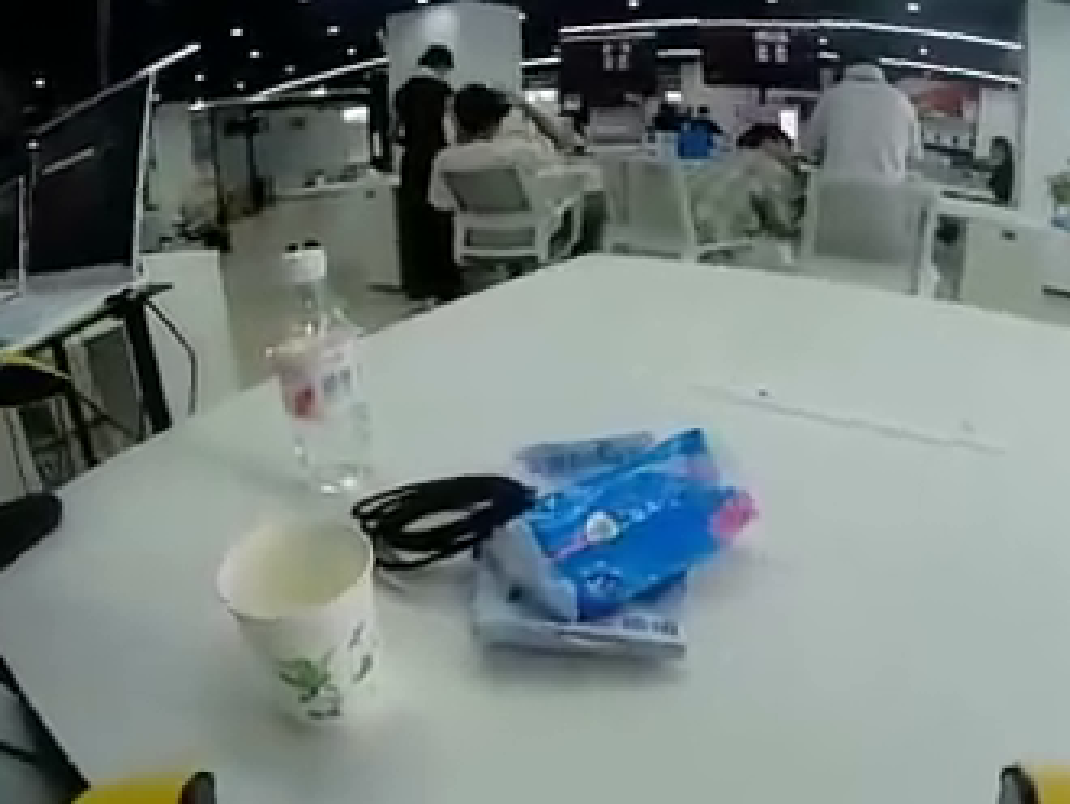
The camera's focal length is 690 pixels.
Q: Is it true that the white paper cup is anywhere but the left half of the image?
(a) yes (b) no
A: (b)
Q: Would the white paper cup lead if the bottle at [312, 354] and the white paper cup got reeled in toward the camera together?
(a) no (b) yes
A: (b)
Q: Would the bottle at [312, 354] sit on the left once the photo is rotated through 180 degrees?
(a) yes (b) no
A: (b)
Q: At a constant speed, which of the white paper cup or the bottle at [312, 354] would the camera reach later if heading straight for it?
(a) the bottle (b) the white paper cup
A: (a)
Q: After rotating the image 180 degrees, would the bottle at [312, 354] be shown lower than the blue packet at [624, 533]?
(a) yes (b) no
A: (a)
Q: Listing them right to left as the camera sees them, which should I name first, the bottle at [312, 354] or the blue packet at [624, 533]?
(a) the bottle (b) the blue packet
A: (b)
